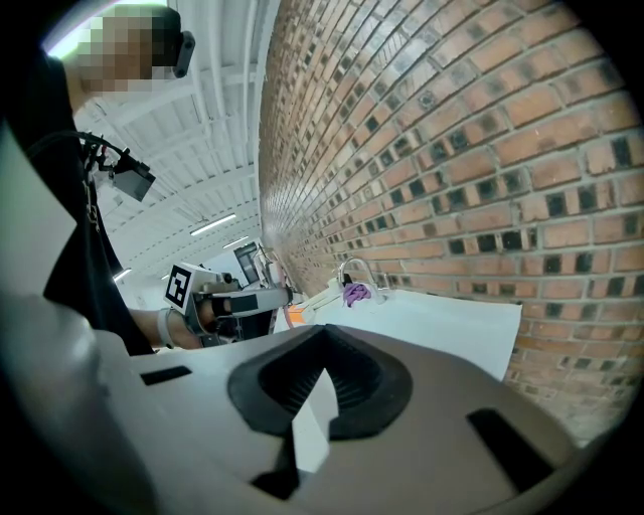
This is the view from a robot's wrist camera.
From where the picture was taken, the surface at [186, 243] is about 155 inches away.
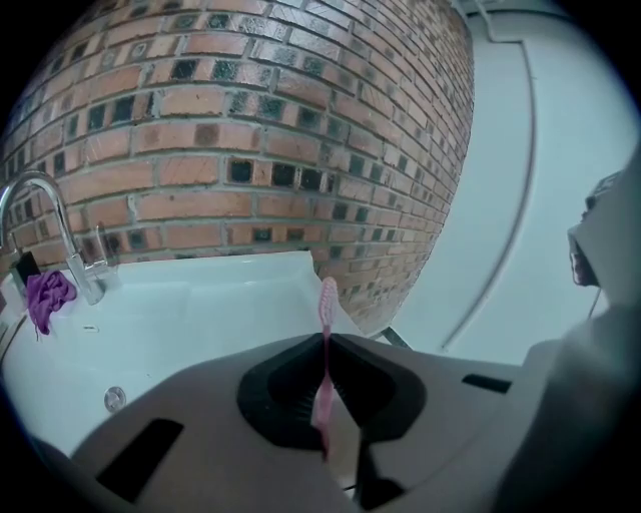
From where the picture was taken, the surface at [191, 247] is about 10 inches away.
